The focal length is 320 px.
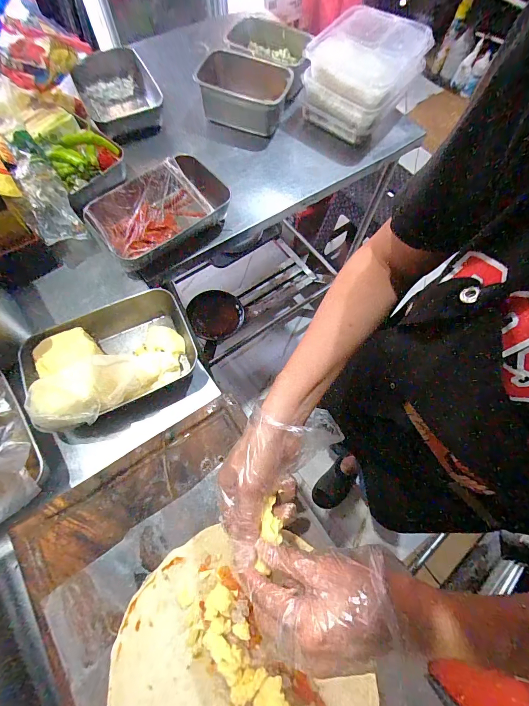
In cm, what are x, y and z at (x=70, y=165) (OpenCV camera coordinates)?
(-34.0, -33.0, 55.6)

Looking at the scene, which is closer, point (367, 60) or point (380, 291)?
point (380, 291)

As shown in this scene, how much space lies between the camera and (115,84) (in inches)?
29.23

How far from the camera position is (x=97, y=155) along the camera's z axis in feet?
1.92

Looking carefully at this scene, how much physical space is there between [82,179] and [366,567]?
2.333 feet

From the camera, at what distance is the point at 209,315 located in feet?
3.83

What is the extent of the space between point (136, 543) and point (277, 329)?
111.3cm

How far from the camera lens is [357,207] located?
111.0cm

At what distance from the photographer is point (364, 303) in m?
0.34

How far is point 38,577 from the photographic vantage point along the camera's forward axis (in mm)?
353

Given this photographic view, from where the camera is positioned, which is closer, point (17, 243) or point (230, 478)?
point (230, 478)

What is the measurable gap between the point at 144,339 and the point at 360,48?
0.71 metres

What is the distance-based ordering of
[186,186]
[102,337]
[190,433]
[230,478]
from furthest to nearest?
[186,186]
[102,337]
[190,433]
[230,478]

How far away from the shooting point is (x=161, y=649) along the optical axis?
0.33 meters

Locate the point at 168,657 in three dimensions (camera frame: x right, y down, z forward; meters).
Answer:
(-0.099, 0.314, 0.327)

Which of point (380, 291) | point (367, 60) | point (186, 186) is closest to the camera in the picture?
point (380, 291)

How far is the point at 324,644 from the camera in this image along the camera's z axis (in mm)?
211

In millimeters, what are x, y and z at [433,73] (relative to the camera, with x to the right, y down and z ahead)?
(1045, -1727, 1951)

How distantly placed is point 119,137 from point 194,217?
0.28 metres

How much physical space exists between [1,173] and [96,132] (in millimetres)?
220

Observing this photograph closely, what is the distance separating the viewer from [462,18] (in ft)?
6.02

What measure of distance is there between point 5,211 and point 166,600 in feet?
1.85

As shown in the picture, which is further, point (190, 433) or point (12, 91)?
point (12, 91)
